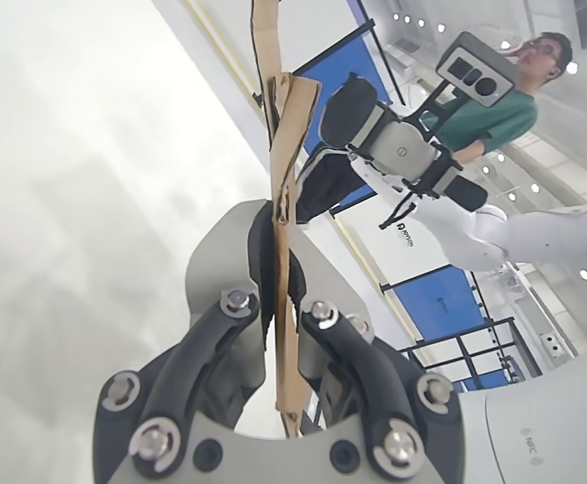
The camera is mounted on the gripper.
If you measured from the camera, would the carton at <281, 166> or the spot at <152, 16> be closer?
Looks like the carton at <281, 166>.
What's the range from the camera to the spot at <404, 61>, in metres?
About 5.926m.
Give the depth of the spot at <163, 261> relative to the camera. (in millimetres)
Its depth is about 298mm.
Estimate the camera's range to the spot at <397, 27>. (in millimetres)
6055mm.
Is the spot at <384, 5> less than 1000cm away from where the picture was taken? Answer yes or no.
Yes
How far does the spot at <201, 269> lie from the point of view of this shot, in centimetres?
10.0cm or so.
